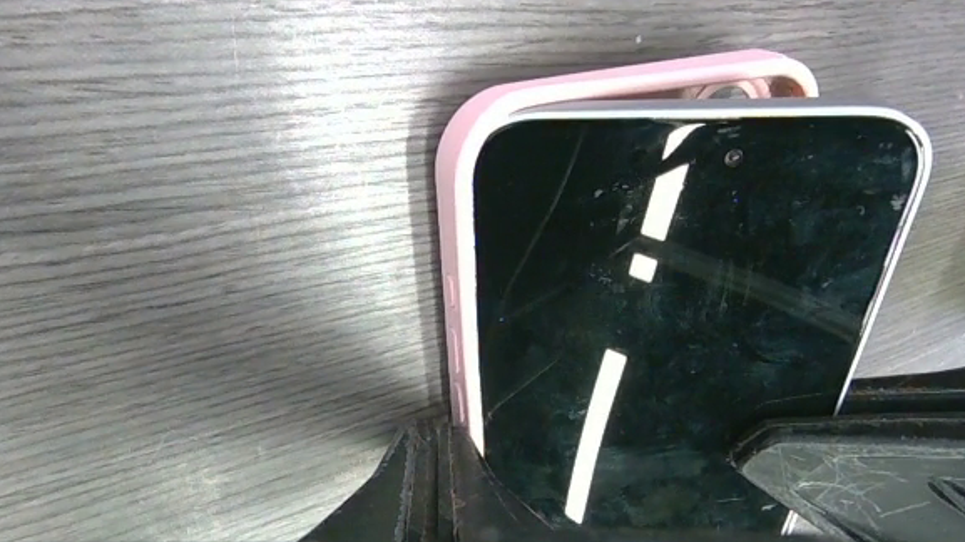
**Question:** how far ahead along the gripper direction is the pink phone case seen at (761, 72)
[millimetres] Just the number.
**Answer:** 46

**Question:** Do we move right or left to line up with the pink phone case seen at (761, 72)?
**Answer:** right

